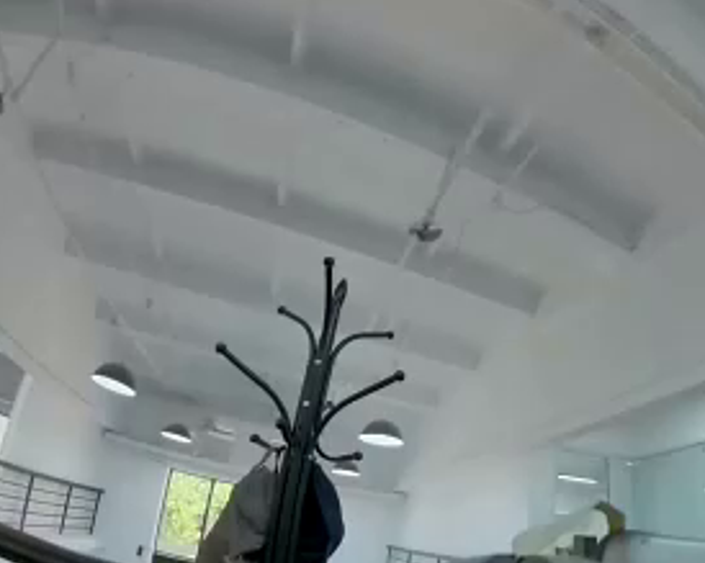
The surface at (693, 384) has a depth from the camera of 5.7 feet.
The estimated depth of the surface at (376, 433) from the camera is 14.8 feet.
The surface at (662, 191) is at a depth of 7.4 feet.
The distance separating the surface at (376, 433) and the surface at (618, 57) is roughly 14.2 feet.
